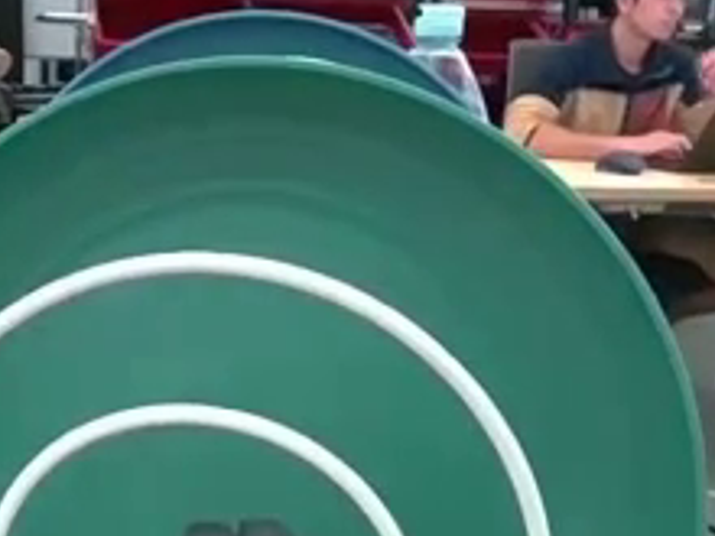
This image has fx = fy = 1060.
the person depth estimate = 289 cm
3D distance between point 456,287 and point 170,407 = 8 cm
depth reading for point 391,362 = 27 cm
